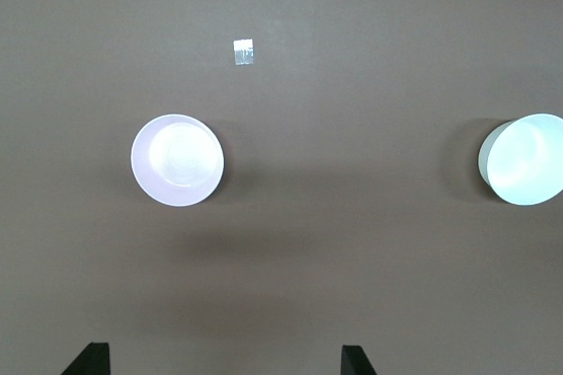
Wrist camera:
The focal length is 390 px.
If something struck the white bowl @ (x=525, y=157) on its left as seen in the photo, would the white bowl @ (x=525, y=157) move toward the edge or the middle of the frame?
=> the edge
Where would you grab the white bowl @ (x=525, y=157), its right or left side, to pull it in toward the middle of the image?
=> left
